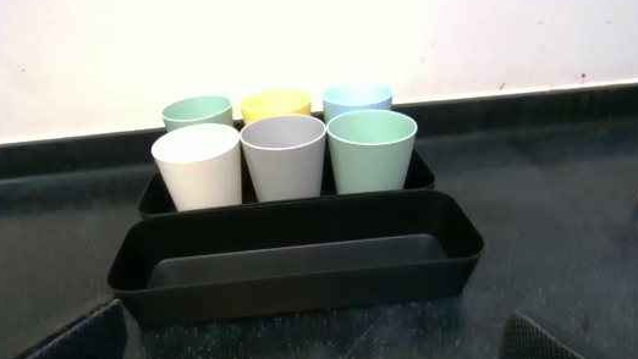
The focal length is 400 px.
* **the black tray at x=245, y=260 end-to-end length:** 266 millimeters
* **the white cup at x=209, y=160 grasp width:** 68 millimeters
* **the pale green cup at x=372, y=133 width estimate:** 68 millimeters
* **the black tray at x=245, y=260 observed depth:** 341 millimeters
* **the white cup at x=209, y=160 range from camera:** 324 millimeters
